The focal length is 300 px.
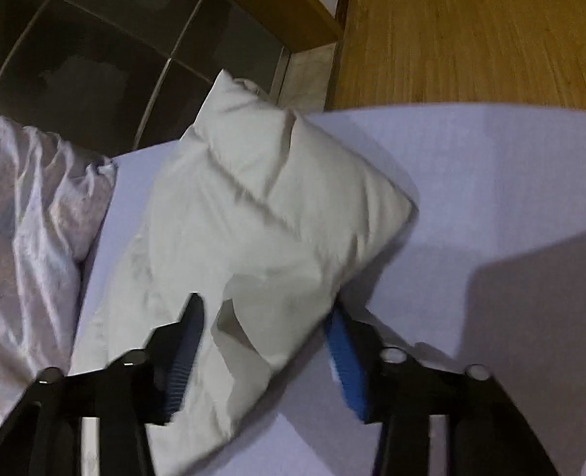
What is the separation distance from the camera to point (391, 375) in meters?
0.074

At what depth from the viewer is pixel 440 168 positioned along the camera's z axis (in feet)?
0.381

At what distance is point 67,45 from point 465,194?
1.018 metres

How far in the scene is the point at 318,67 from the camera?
107.7cm

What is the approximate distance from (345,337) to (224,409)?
0.076 meters

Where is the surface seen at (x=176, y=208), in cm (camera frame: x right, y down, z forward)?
(-6.7, -1.7, 16.4)

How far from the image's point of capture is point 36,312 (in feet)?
0.935

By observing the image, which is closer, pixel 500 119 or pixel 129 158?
pixel 500 119

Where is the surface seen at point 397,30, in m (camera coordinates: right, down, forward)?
(0.420, -0.772, 0.890)

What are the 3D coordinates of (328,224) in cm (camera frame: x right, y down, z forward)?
(1.3, -0.5, 10.8)

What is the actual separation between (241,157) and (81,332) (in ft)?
1.198

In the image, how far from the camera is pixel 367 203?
109 millimetres

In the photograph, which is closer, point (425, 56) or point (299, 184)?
point (299, 184)

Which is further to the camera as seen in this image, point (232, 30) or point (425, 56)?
point (232, 30)

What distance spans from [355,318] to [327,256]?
1.47 inches

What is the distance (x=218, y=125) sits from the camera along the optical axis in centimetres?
14.0

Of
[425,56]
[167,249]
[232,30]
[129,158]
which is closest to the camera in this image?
[167,249]

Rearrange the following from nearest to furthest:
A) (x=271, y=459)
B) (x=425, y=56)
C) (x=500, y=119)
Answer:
(x=500, y=119), (x=271, y=459), (x=425, y=56)

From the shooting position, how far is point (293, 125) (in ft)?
0.407

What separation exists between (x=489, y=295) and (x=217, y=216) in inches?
4.79

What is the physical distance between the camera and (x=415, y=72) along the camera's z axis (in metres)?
0.824

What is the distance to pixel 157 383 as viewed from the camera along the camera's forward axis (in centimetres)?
7.3

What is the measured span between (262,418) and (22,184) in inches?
16.86
